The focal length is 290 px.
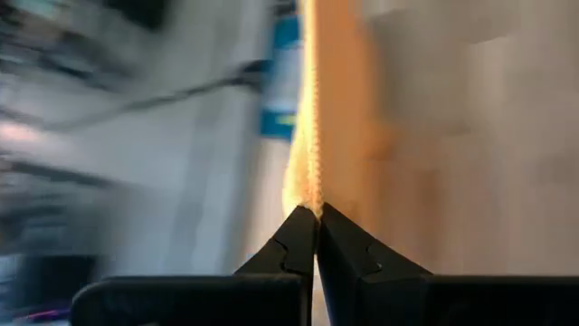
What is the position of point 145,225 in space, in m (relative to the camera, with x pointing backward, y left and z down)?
(-2.319, 1.165, 0.481)

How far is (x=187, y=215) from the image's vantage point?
2035 millimetres

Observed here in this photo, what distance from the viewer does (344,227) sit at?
0.082m

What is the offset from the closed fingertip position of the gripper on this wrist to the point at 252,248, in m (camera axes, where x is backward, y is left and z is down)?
(-0.459, 0.085, 0.142)

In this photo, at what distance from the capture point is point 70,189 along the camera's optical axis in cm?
306.4

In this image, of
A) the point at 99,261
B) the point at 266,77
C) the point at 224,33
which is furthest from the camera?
the point at 99,261

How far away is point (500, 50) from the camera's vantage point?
1.339 feet

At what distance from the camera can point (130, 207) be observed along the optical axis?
2.511m

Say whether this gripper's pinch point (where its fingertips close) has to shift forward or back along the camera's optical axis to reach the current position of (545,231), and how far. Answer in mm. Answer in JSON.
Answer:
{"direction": "forward", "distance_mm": 222}

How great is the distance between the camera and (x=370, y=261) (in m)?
0.063

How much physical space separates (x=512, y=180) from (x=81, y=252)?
3.407 m

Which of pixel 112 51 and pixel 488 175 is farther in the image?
pixel 112 51

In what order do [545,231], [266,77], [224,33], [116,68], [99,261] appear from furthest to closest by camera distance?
1. [116,68]
2. [99,261]
3. [224,33]
4. [266,77]
5. [545,231]

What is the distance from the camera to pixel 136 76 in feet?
10.259

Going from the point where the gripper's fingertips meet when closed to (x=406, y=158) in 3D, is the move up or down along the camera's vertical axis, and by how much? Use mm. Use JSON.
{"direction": "up", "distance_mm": 30}

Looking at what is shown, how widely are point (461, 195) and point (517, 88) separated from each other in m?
0.159

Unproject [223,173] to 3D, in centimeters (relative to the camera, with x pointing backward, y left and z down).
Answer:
(-190.2, 43.9, 5.1)

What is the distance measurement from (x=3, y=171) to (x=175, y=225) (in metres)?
2.021

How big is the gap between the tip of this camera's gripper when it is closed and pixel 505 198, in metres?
0.359

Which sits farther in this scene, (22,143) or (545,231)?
(22,143)

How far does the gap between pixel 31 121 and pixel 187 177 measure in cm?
205.2

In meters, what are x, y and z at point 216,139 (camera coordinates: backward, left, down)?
(-2.042, 0.521, -0.178)

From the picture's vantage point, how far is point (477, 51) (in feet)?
1.398

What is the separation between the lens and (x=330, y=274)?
82 mm

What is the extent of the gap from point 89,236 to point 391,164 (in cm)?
321.5

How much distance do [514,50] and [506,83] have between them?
0.164 feet

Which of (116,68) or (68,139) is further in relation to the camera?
(68,139)
